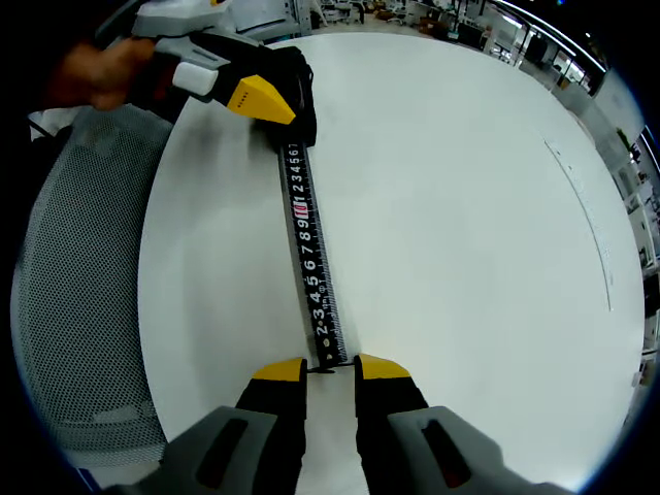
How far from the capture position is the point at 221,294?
14.2cm

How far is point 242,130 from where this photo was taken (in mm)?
195

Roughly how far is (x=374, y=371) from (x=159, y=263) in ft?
0.636

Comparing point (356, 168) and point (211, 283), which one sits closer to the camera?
point (211, 283)

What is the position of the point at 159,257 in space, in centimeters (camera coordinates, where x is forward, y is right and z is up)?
(15.4, -16.1, -0.2)

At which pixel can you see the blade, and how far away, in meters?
[306, 226], 0.148 meters

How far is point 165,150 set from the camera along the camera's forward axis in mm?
203

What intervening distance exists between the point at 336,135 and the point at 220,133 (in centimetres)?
13.7

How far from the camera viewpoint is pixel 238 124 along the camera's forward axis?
200 millimetres

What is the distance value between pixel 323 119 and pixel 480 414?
0.301 metres

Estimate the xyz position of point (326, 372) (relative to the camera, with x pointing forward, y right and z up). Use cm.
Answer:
(12.0, -0.5, -7.2)

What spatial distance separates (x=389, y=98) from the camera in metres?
0.204

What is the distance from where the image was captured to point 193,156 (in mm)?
190

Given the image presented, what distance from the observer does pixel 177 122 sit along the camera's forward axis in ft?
0.735

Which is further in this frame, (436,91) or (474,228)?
(436,91)

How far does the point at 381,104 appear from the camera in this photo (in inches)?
7.83

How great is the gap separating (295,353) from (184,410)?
0.391ft
